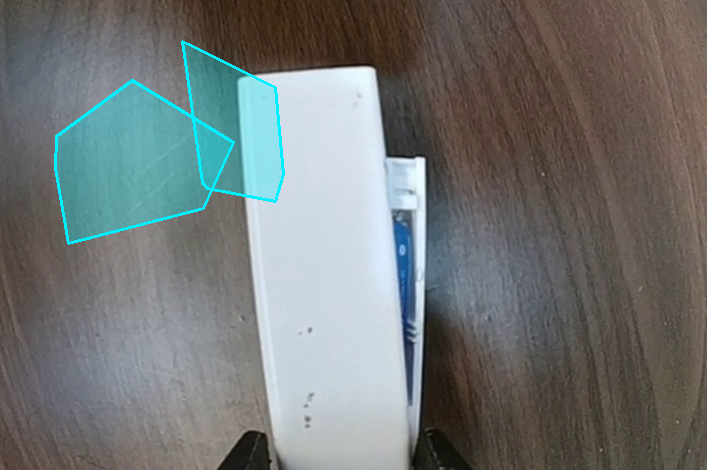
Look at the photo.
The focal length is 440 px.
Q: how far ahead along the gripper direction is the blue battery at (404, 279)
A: roughly 1.5 cm
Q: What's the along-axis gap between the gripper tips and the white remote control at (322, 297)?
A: roughly 0.7 cm
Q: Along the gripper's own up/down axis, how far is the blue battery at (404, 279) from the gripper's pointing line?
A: up by 3.9 cm
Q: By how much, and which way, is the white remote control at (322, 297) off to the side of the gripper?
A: left by 0.4 cm
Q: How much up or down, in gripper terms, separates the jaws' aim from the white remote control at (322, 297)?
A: up by 3.9 cm
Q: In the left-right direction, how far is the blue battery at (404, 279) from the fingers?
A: right by 1.3 cm
